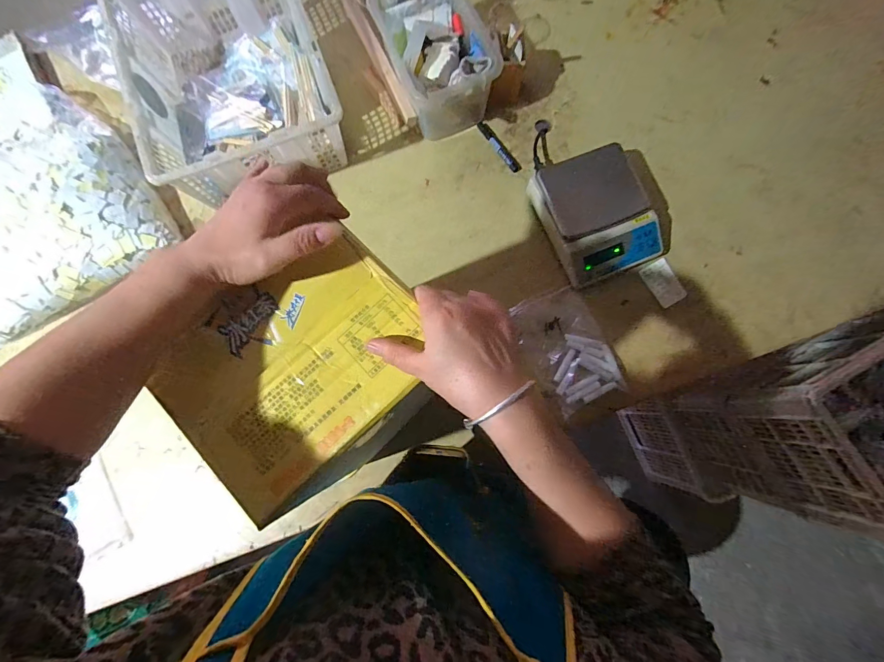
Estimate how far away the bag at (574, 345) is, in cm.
72.7
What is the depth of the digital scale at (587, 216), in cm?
75.3
